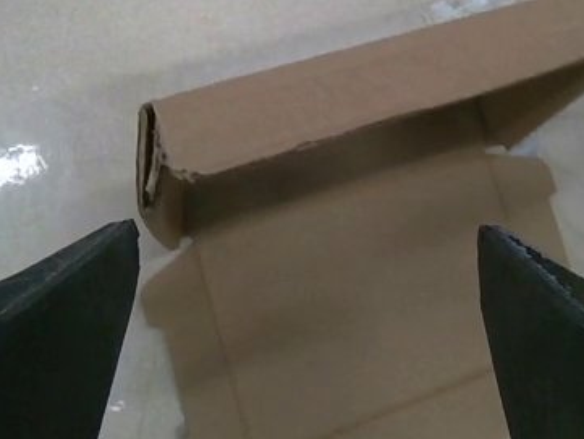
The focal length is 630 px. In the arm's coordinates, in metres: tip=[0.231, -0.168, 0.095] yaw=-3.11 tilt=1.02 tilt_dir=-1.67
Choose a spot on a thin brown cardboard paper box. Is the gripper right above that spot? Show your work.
Thin brown cardboard paper box: pixel (332, 183)
Where the gripper would land: (262, 238)
Gap right in the picture ≈ 0.026 m
Gap up in the picture ≈ 0.020 m
Picture right, in the arm's axes = (cos(yaw), sin(yaw)) = (cos(-3.11), sin(-3.11)) = (-1.000, -0.032)
Picture up, in the arm's axes = (-sin(yaw), cos(yaw)) = (0.032, -1.000)
Move = gap right · picture right + gap up · picture up = 0.026 · (-1.000, -0.032) + 0.020 · (0.032, -1.000) = (-0.025, -0.021) m
New position = tip + move = (0.231, -0.168) + (-0.025, -0.021) = (0.206, -0.189) m
Distance to move = √((-0.025)² + (-0.021)²) = 0.033 m
Lined up (within 0.02 m)? 0.033 ≥ 0.02, so no
